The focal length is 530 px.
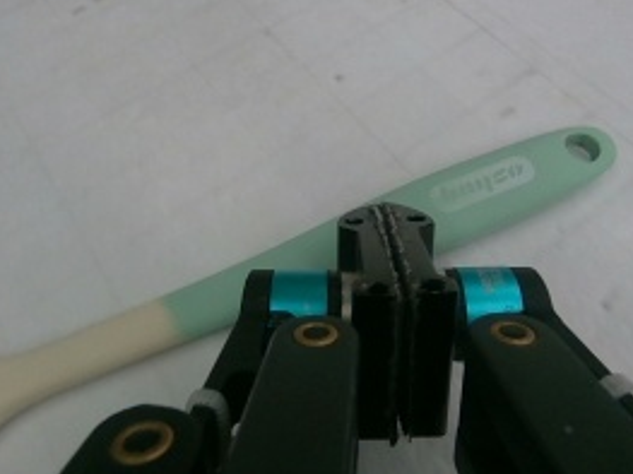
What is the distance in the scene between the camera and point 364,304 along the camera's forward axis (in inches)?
2.89

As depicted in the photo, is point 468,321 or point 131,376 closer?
point 468,321

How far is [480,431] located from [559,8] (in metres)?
0.132

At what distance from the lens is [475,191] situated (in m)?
0.114

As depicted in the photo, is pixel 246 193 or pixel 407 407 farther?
pixel 246 193

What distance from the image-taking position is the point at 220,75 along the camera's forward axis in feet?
0.476

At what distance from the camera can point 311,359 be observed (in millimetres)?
64

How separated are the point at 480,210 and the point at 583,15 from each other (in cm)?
7.9

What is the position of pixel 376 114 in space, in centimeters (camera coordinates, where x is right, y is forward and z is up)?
(1.6, 13.5, 3.2)

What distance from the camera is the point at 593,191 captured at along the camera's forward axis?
0.120 metres

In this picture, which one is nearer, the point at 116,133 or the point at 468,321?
the point at 468,321

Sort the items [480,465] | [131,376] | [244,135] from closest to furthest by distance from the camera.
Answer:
[480,465] → [131,376] → [244,135]

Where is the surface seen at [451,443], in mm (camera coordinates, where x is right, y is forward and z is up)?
(25, 97, -38)

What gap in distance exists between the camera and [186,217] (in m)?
0.125

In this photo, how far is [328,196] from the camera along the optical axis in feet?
0.408

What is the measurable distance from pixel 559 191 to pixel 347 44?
71 mm

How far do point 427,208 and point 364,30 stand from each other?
73mm

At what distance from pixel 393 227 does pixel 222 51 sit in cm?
8.8

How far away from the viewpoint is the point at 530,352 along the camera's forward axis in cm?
6.5

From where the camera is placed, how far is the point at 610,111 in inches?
5.13

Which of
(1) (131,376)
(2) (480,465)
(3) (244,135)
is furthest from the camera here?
(3) (244,135)

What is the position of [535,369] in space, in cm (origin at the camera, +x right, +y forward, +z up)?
(2.6, 6.1, -1.6)

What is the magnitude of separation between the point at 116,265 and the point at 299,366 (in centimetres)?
7.3
